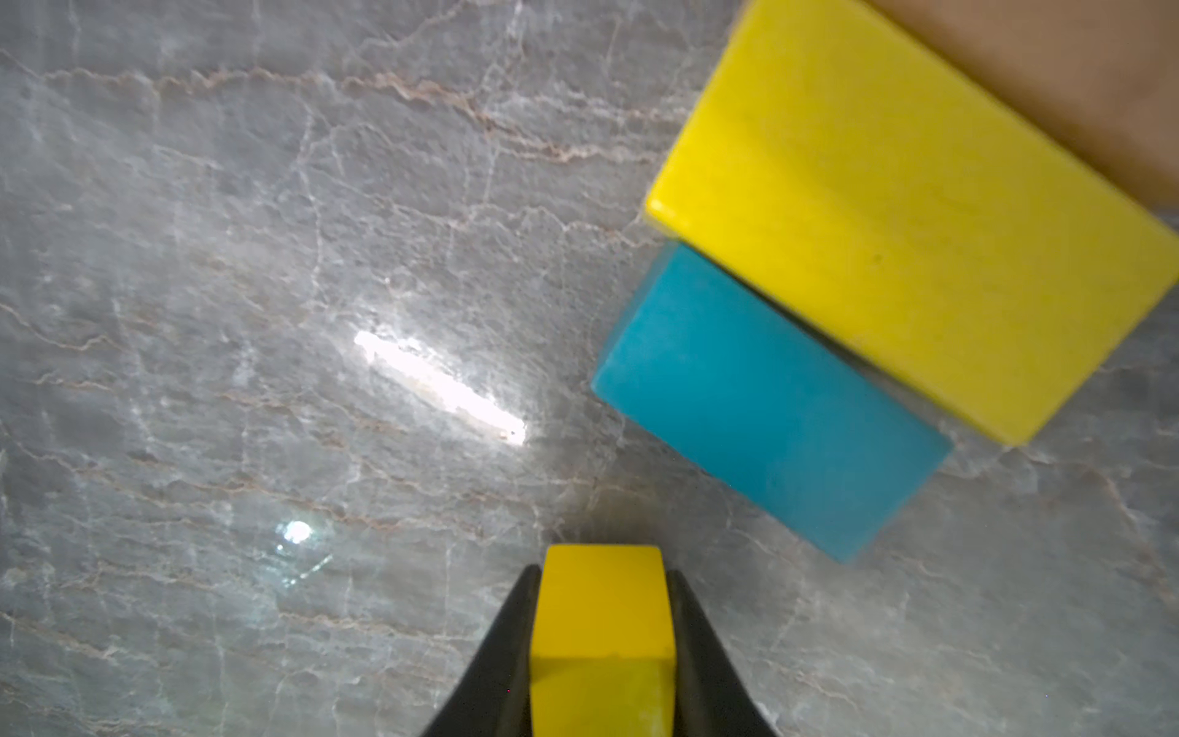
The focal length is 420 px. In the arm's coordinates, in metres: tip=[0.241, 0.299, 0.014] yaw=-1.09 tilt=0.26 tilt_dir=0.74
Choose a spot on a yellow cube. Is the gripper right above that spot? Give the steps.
Yellow cube: pixel (603, 612)
Where the gripper would land: (599, 594)
Error right in the picture ≈ 0.002 m
Error up in the picture ≈ 0.009 m (measured parallel to the ground, though from here the point appears below the landing spot)
Picture right, in the arm's axes = (cos(yaw), sin(yaw)) = (cos(-1.09), sin(-1.09)) = (0.462, -0.887)
Picture up, in the arm's axes = (-sin(yaw), cos(yaw)) = (0.887, 0.462)
Move = error right × picture right + error up × picture up = 0.002 × (0.462, -0.887) + 0.009 × (0.887, 0.462) = (0.009, 0.002) m
Target = tip + move = (0.241, 0.299) + (0.009, 0.002) = (0.250, 0.301) m
Distance to move = √(0.009² + 0.002²) = 0.009 m
Lined up (within 0.02 m)? 0.009 < 0.02, so yes
